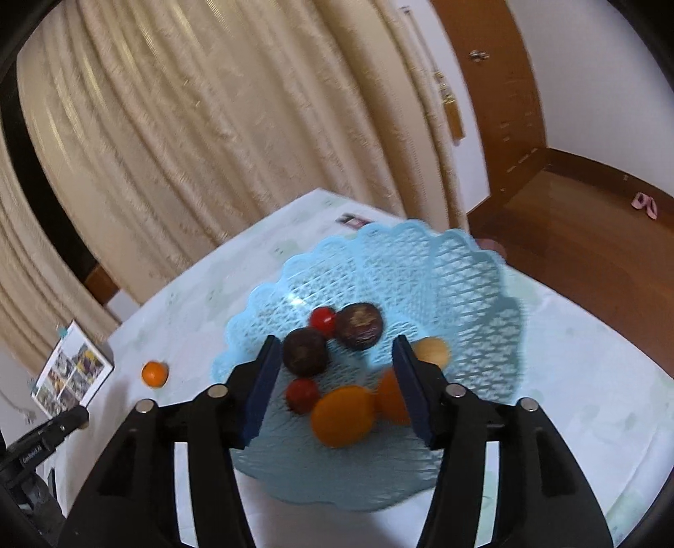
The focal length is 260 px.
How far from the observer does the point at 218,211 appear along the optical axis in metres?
0.703

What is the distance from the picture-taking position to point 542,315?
14.6 cm

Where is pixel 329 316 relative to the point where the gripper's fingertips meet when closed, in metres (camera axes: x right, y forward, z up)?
(-0.005, 0.080, 0.003)

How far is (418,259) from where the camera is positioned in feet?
0.667

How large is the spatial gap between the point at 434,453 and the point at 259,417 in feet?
0.284

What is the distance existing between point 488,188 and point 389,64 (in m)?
0.978

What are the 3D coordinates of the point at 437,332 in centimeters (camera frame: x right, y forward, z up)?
(7.7, 17.8, -4.2)

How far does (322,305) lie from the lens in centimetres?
21.8

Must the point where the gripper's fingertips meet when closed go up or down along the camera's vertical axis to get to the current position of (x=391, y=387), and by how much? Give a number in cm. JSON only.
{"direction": "down", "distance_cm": 2.5}

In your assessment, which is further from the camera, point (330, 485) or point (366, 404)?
point (366, 404)

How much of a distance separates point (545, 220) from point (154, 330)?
1.819 m

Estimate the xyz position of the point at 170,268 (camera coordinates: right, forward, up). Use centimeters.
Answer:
(-47.8, 65.0, 2.1)

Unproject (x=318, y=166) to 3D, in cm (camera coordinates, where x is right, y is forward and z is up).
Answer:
(-4.8, 74.0, 33.4)

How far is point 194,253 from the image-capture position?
712 mm

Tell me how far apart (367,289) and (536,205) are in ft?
5.569

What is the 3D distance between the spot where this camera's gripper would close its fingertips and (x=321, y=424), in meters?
0.051

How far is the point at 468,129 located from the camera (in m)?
1.001

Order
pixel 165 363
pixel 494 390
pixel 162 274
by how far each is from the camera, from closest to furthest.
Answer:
pixel 494 390
pixel 165 363
pixel 162 274

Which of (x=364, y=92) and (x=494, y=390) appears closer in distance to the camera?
(x=494, y=390)

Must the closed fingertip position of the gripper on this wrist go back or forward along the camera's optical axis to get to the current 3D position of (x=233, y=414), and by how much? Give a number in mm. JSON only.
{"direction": "back", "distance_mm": 60}

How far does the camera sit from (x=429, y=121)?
713mm

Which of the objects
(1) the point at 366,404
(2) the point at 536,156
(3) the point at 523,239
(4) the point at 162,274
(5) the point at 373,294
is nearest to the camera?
(1) the point at 366,404

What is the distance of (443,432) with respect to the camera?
0.060 meters

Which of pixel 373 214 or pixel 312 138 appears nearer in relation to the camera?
pixel 373 214

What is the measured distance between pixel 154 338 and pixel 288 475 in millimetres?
403

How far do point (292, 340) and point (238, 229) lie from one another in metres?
0.647

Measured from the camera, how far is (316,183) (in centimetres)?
78.7
